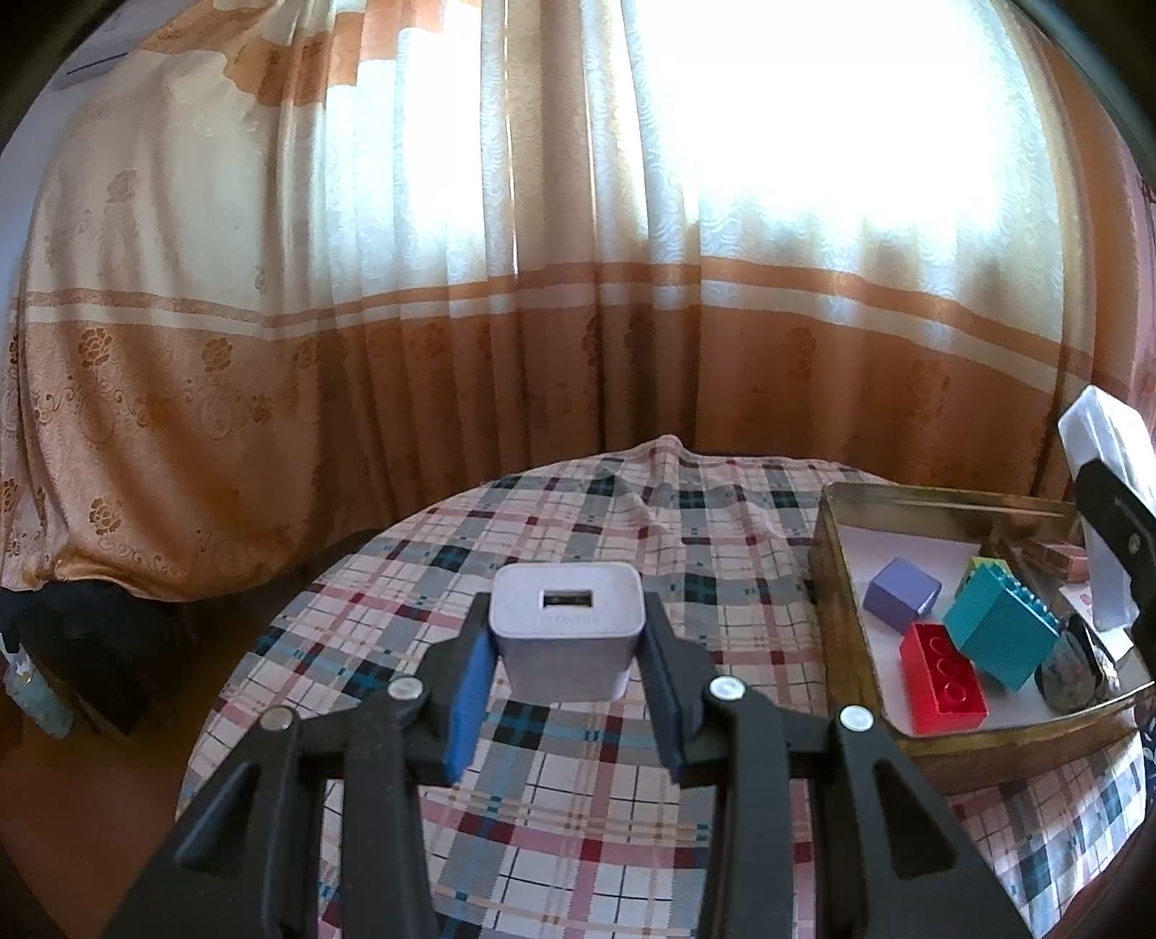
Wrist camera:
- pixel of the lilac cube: x=904, y=593
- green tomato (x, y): Not in the image
